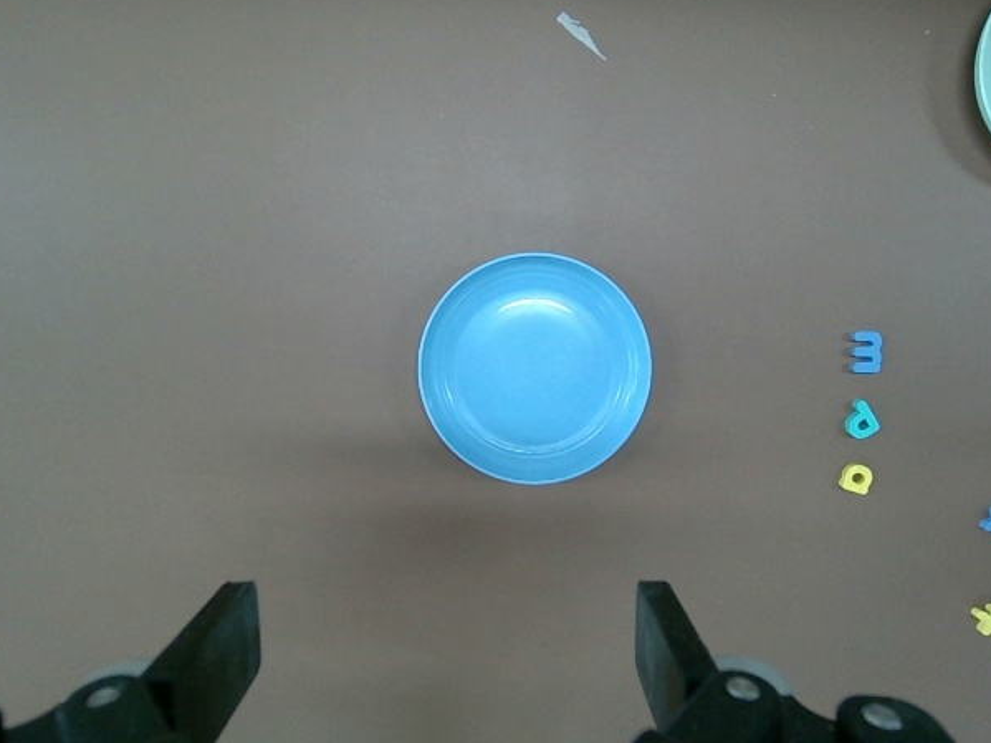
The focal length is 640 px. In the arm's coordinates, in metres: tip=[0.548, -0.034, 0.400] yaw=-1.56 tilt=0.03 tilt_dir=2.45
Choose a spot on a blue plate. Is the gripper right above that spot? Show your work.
Blue plate: pixel (535, 366)
Spot straight below the gripper: (488, 373)
Offset right in the picture ≈ 0.041 m
Offset up in the picture ≈ 0.005 m
Picture right, in the arm's axes = (cos(yaw), sin(yaw)) = (cos(-1.56), sin(-1.56)) = (0.011, -1.000)
Picture up, in the arm's axes = (-sin(yaw), cos(yaw)) = (1.000, 0.011)
Move = offset right * picture right + offset up * picture up = 0.041 * (0.011, -1.000) + 0.005 * (1.000, 0.011) = (0.005, -0.041) m
Goal = tip + move = (0.548, -0.034) + (0.005, -0.041) = (0.553, -0.075) m
Length of the move = sqrt(0.005^2 + (-0.041)^2) = 0.041 m
Lined up (within 0.02 m)? 0.041 >= 0.02, so no
